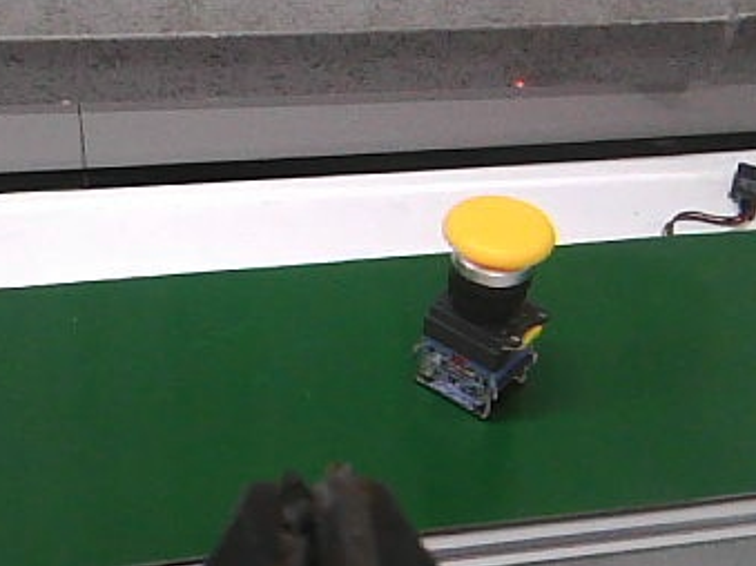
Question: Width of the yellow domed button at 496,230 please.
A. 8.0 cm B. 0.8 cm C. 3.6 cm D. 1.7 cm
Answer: C

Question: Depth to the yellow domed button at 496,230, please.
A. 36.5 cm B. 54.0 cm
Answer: A

